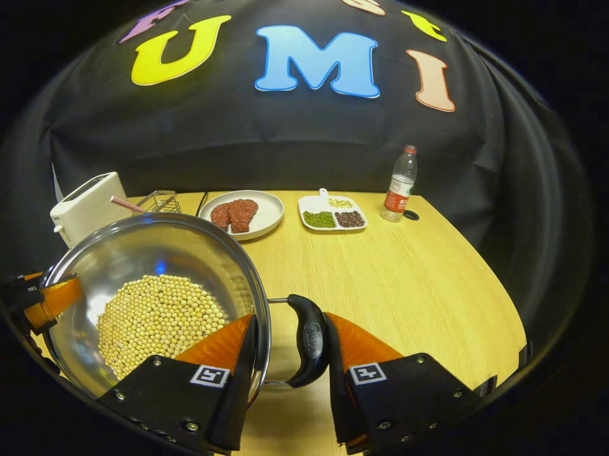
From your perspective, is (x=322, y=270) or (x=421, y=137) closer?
(x=322, y=270)

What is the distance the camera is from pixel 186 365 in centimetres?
5.5

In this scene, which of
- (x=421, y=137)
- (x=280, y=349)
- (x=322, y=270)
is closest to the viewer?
(x=280, y=349)

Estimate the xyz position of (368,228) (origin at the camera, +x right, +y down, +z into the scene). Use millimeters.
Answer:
(157, 0, 479)

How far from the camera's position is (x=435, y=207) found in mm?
698

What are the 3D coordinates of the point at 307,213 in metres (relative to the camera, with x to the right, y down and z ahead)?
(0.007, -0.041, 0.493)

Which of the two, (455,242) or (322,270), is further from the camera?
(455,242)

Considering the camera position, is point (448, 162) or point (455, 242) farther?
point (448, 162)

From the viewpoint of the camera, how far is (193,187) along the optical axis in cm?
57.4

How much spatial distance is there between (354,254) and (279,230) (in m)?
0.173

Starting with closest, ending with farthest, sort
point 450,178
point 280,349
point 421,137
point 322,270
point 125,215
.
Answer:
point 280,349, point 322,270, point 125,215, point 421,137, point 450,178

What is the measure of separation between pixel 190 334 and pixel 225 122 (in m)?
0.554

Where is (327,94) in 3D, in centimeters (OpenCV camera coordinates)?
(7.2, -41.0, 43.8)

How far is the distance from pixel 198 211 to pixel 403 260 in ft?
1.647

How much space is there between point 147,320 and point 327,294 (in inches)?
10.28

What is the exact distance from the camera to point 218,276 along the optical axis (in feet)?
0.613

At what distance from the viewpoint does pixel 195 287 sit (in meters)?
0.194

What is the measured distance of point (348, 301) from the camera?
300mm

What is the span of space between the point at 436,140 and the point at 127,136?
1.030 m

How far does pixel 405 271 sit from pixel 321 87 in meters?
0.547

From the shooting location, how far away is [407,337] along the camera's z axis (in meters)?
0.240

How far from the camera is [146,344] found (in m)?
0.121

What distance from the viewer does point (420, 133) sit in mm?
514
